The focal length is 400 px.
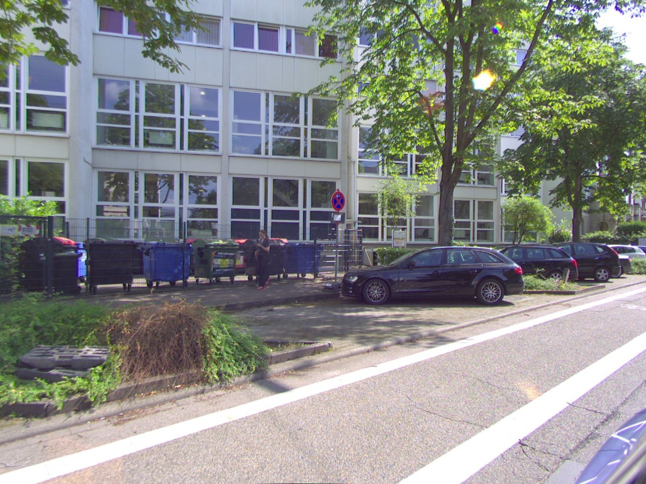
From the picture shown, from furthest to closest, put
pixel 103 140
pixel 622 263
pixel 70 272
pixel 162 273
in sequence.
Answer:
pixel 622 263
pixel 103 140
pixel 162 273
pixel 70 272

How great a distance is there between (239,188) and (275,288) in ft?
36.1

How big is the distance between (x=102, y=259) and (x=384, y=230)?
16.4 m

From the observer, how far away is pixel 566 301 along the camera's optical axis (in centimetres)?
1086

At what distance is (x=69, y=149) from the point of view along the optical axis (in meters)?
14.1

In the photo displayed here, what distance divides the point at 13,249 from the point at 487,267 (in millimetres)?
12148

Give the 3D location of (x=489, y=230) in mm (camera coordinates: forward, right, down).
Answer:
(28271, 11494, -791)

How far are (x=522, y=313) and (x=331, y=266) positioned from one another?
426 inches

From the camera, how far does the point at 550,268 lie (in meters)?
14.6

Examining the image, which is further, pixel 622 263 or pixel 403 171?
pixel 403 171

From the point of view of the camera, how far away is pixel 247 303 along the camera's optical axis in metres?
9.91

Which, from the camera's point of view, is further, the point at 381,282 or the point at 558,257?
the point at 558,257

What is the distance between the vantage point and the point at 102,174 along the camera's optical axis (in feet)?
57.5

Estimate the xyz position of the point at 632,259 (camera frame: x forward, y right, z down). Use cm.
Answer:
(2202, 1629, 91)

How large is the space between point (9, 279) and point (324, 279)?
9558mm

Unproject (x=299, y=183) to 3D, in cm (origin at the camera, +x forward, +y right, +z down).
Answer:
(1824, -110, -256)

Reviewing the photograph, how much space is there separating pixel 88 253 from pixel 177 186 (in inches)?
296

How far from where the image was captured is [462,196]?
26.8 meters

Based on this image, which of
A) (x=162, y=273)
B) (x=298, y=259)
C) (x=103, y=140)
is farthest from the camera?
(x=103, y=140)

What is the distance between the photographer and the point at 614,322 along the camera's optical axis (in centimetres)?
787

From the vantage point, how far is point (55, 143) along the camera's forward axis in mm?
13998

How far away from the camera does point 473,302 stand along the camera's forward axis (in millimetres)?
10379

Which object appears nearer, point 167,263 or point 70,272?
point 70,272
